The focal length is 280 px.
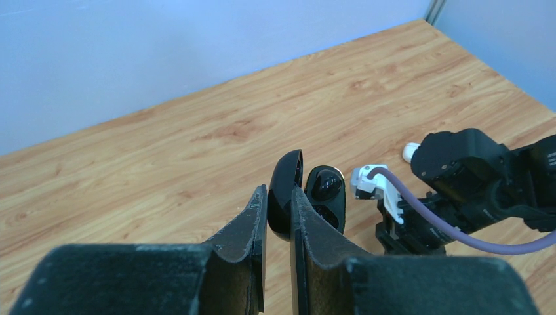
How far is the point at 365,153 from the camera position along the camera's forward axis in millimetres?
569

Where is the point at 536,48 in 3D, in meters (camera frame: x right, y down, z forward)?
(0.608, -0.269, 0.675)

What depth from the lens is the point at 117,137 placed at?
56.8 centimetres

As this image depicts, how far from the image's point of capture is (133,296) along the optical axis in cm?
3.0

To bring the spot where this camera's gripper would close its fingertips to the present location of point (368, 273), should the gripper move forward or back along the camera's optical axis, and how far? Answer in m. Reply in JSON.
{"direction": "back", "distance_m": 0.116}

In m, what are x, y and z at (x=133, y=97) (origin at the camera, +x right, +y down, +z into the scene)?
(-0.309, -0.129, 0.581)

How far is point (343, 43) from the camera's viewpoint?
76.8cm

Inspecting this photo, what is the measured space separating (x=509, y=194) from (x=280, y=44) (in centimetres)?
54.9

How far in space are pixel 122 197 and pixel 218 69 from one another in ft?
1.092

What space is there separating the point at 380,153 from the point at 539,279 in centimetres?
31.8

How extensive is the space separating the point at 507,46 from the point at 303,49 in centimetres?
52.6

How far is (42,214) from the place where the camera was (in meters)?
0.474

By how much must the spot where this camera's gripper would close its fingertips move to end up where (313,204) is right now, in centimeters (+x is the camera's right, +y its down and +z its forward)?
(1.8, 0.6, 0.2)

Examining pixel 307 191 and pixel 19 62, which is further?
pixel 19 62

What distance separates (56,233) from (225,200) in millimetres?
276

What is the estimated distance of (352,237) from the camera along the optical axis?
47.3 cm

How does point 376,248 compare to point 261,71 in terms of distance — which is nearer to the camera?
point 376,248

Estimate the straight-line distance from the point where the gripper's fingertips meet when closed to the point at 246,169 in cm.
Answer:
39.5

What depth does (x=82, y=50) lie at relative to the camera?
471 millimetres

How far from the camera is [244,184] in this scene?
0.520 metres

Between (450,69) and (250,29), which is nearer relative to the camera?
(250,29)

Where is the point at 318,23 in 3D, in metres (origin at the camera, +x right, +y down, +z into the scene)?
(0.084, -0.328, 0.678)

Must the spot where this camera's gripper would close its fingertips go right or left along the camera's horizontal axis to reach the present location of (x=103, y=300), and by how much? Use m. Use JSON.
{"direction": "left", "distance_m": 0.018}

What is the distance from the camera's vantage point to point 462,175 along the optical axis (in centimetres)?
27.0

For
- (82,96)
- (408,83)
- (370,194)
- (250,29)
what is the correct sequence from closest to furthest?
(370,194) < (82,96) < (250,29) < (408,83)

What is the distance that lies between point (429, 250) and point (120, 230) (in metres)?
0.460

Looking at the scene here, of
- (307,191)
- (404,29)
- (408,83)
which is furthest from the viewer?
(404,29)
